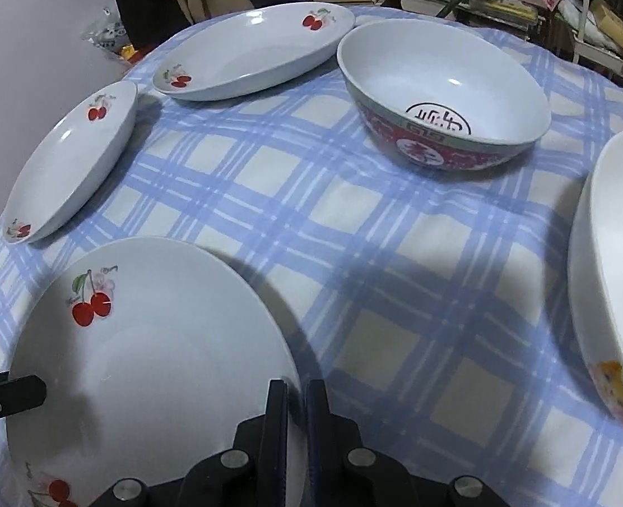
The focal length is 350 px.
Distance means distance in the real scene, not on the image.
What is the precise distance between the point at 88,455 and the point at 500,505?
0.635ft

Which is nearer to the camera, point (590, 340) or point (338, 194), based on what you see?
point (590, 340)

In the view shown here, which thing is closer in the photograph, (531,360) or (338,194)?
(531,360)

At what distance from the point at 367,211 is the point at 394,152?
0.145ft

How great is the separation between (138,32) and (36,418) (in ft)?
3.538

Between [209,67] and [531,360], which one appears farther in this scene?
[209,67]

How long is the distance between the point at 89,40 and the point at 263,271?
114.5 cm

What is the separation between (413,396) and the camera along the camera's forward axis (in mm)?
125

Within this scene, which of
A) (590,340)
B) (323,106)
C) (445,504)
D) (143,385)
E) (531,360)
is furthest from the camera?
(323,106)

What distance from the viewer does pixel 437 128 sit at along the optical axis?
0.127 m

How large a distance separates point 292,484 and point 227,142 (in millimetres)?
200

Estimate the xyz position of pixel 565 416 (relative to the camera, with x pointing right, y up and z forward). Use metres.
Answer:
(0.111, -0.064, 0.106)

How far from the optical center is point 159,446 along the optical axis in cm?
13.5

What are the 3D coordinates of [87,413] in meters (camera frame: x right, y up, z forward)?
(-0.127, -0.086, 0.149)

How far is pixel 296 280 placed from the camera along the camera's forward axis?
162 mm

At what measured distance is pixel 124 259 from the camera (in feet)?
0.532

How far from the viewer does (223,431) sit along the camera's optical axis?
133 mm

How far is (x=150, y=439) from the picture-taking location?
137mm

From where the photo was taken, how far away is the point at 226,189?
7.70 inches

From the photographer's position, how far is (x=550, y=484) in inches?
3.66

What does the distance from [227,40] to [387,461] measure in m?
0.392

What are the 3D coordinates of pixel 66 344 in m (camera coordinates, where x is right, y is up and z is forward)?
(-0.144, -0.048, 0.161)

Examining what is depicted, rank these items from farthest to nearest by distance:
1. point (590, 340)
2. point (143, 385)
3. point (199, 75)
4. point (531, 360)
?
point (199, 75) > point (143, 385) > point (531, 360) > point (590, 340)
